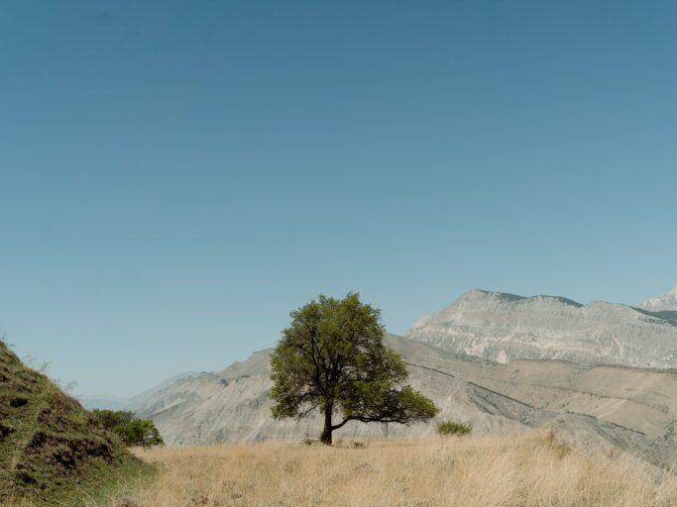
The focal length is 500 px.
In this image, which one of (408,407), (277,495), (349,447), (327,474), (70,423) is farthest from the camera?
(408,407)

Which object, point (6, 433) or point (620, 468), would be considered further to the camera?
point (6, 433)

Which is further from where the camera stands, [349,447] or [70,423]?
[349,447]

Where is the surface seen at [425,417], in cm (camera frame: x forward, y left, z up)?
(4078, -709, -1346)

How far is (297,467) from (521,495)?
10.00m

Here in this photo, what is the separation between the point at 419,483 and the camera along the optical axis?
36.9 ft

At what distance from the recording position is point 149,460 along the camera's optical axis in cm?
2114

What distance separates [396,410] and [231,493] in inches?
1129

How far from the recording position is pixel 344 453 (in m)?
23.7

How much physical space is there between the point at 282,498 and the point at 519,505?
190 inches

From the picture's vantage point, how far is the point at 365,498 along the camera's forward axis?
9508 mm

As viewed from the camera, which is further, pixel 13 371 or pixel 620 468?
pixel 13 371

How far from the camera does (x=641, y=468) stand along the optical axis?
40.0ft

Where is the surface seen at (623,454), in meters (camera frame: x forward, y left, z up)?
(14.04, -7.97, -5.64)

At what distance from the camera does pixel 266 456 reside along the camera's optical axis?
22.8m

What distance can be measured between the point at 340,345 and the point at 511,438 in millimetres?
21339

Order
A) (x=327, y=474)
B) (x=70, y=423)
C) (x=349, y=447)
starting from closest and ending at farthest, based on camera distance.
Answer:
(x=327, y=474) → (x=70, y=423) → (x=349, y=447)

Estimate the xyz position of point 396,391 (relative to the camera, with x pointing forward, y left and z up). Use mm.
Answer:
(41045, -4788, -11439)

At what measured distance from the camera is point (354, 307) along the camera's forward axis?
40.7 metres

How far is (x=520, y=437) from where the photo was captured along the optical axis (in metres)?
18.5

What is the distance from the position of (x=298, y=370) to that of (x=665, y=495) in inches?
1254

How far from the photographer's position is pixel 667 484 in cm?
1055

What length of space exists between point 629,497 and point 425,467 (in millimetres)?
5199
